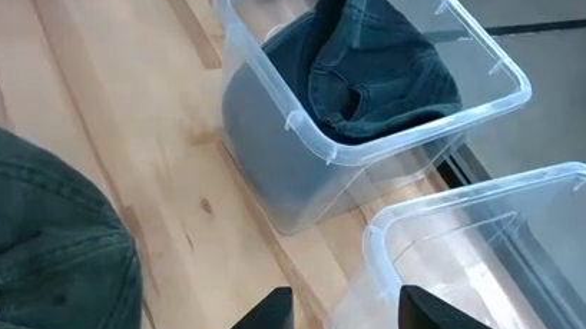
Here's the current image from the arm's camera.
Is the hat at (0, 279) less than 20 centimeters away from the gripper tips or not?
No.
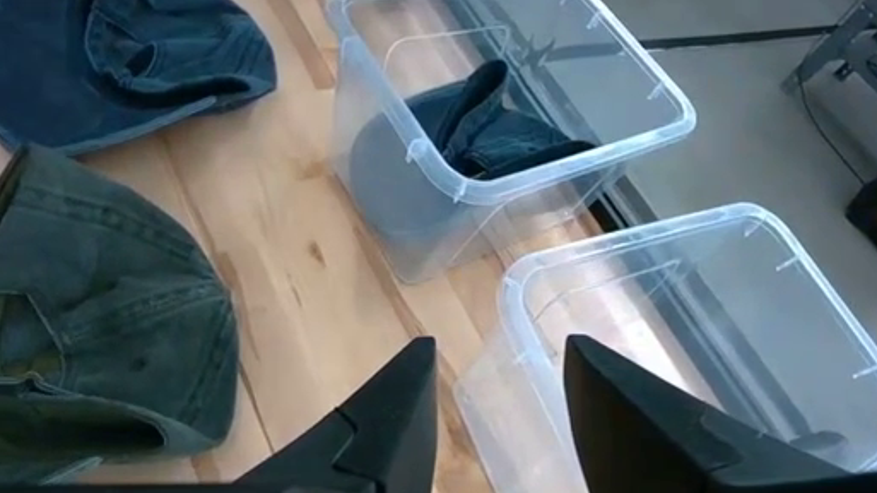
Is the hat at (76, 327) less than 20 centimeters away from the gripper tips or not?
No.
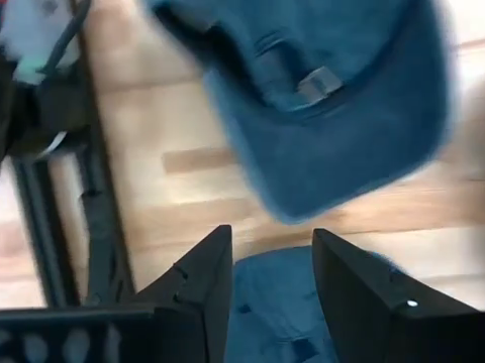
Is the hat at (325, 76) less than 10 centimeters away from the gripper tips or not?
No.
